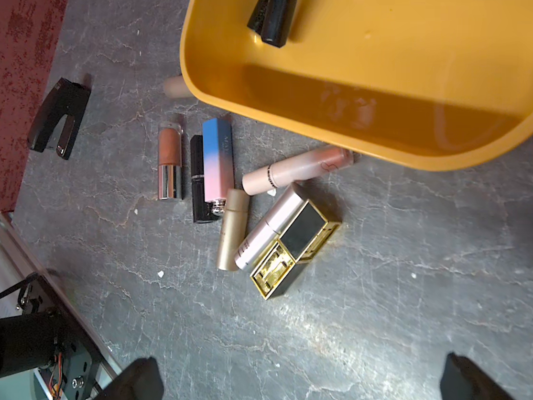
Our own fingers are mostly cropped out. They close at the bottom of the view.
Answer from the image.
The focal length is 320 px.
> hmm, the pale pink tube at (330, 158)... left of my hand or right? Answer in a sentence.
Compared with the jaws, the pale pink tube at (330, 158) is off to the right.
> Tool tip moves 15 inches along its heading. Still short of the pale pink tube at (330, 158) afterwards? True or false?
False
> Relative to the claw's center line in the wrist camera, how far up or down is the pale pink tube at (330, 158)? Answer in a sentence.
In end-effector coordinates, the vertical delta from the gripper's pointing axis to the pale pink tube at (330, 158) is 0.3 inches up.
